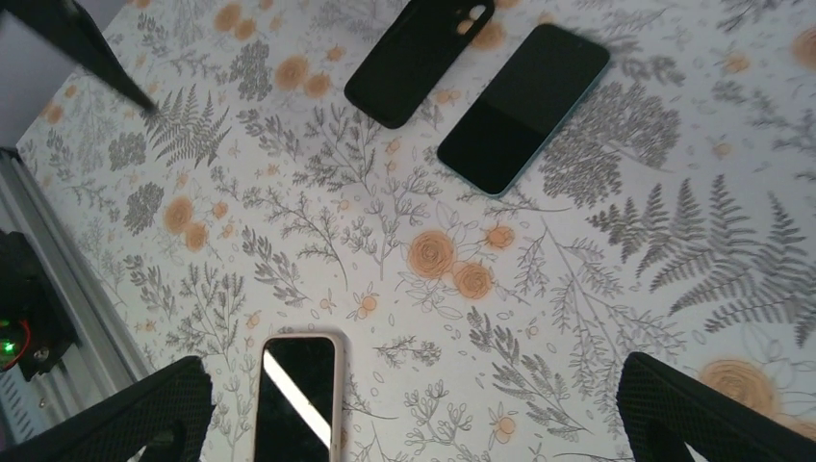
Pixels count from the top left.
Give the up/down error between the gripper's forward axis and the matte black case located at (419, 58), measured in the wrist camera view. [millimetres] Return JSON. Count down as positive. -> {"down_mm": -56}
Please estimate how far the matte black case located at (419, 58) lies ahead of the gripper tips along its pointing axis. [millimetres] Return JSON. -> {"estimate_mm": 342}
